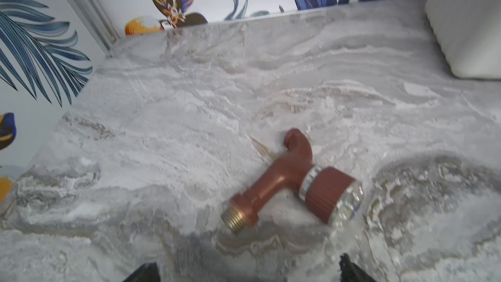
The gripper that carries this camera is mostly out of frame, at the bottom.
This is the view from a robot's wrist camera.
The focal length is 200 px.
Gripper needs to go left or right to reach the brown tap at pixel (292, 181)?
Right

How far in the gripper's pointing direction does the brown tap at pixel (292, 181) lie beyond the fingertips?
7.6 centimetres

